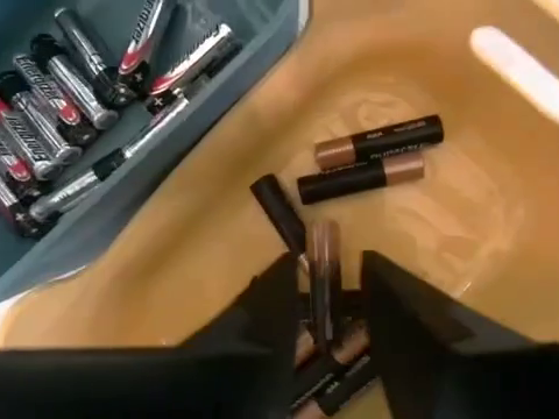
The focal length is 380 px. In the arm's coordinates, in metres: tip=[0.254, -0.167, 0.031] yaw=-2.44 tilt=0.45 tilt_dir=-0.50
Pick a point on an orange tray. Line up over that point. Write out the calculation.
Orange tray: pixel (529, 221)
Going straight down, the gripper lands at: (336, 265)
Error right in the picture ≈ 0.063 m
Error up in the picture ≈ 0.015 m
Picture right, in the arm's axes = (cos(yaw), sin(yaw)) = (cos(-2.44), sin(-2.44)) = (-0.764, -0.645)
Picture up, in the arm's axes = (-sin(yaw), cos(yaw)) = (0.645, -0.764)
Move = error right * picture right + error up * picture up = 0.063 * (-0.764, -0.645) + 0.015 * (0.645, -0.764) = (-0.038, -0.052) m
Target = tip + move = (0.254, -0.167) + (-0.038, -0.052) = (0.216, -0.219) m
Distance to move = sqrt((-0.038)^2 + (-0.052)^2) = 0.064 m
Lined up before the move (within 0.02 m)? 0.064 >= 0.02, so no
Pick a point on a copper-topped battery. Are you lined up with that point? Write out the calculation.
Copper-topped battery: pixel (323, 274)
Going straight down, the gripper lands at: (336, 265)
Error right in the picture ≈ -0.004 m
Error up in the picture ≈ -0.003 m
Picture right, in the arm's axes = (cos(yaw), sin(yaw)) = (cos(-2.44), sin(-2.44)) = (-0.764, -0.645)
Picture up, in the arm's axes = (-sin(yaw), cos(yaw)) = (0.645, -0.764)
Move = error right * picture right + error up * picture up = -0.004 * (-0.764, -0.645) + (-0.003) * (0.645, -0.764) = (0.001, 0.005) m
Target = tip + move = (0.254, -0.167) + (0.001, 0.005) = (0.255, -0.162) m
Distance to move = sqrt(0.001^2 + 0.005^2) = 0.005 m
Lined up (within 0.02 m)? 0.005 < 0.02, so yes
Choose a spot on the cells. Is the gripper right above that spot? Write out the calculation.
Cells: pixel (372, 151)
Going straight down, the gripper lands at: (336, 265)
Error right in the picture ≈ 0.012 m
Error up in the picture ≈ 0.038 m
Picture right, in the arm's axes = (cos(yaw), sin(yaw)) = (cos(-2.44), sin(-2.44)) = (-0.764, -0.645)
Picture up, in the arm's axes = (-sin(yaw), cos(yaw)) = (0.645, -0.764)
Move = error right * picture right + error up * picture up = 0.012 * (-0.764, -0.645) + 0.038 * (0.645, -0.764) = (0.015, -0.037) m
Target = tip + move = (0.254, -0.167) + (0.015, -0.037) = (0.269, -0.204) m
Distance to move = sqrt(0.015^2 + (-0.037)^2) = 0.040 m
Lined up (within 0.02 m)? 0.040 >= 0.02, so no
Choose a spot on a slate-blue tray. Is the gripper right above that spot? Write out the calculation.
Slate-blue tray: pixel (98, 233)
Going straight down, the gripper lands at: (336, 265)
Error right in the picture ≈ -0.062 m
Error up in the picture ≈ 0.010 m
Picture right, in the arm's axes = (cos(yaw), sin(yaw)) = (cos(-2.44), sin(-2.44)) = (-0.764, -0.645)
Picture up, in the arm's axes = (-sin(yaw), cos(yaw)) = (0.645, -0.764)
Move = error right * picture right + error up * picture up = -0.062 * (-0.764, -0.645) + 0.010 * (0.645, -0.764) = (0.054, 0.032) m
Target = tip + move = (0.254, -0.167) + (0.054, 0.032) = (0.308, -0.135) m
Distance to move = sqrt(0.054^2 + 0.032^2) = 0.063 m
Lined up (within 0.02 m)? 0.063 >= 0.02, so no
